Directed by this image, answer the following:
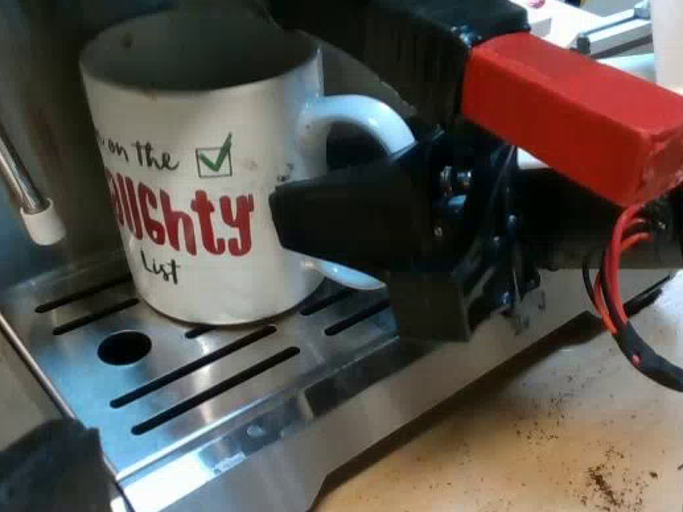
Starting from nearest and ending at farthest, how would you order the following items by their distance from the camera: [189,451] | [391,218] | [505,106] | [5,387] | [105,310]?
[505,106] < [391,218] < [189,451] < [5,387] < [105,310]

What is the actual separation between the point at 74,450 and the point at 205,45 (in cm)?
20.3

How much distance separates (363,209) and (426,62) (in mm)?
61

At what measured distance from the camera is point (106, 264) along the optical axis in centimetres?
33.3

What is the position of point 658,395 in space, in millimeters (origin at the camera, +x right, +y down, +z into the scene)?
(142, 62, 351)

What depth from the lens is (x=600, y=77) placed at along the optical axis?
0.159 m

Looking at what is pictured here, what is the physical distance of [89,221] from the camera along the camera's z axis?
327 millimetres

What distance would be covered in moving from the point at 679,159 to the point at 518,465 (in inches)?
7.76

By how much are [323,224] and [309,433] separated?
0.075 metres

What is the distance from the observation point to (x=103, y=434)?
0.259 metres

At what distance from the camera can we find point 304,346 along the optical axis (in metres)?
0.293

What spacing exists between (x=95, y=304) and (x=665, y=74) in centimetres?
21.7

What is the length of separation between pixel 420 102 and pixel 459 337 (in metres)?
0.061

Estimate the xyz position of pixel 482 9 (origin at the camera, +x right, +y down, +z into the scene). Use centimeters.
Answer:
(3.1, -5.4, 17.8)

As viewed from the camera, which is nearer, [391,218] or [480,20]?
[480,20]

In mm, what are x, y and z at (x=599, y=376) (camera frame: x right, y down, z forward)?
(118, 55, 361)

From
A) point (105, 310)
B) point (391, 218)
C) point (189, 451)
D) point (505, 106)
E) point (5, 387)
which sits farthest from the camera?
point (105, 310)

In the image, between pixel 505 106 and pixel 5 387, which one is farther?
pixel 5 387

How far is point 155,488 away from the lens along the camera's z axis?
0.801 ft

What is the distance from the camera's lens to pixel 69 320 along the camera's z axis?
1.004 feet

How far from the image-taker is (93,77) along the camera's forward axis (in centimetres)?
26.3

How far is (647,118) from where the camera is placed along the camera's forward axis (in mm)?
146
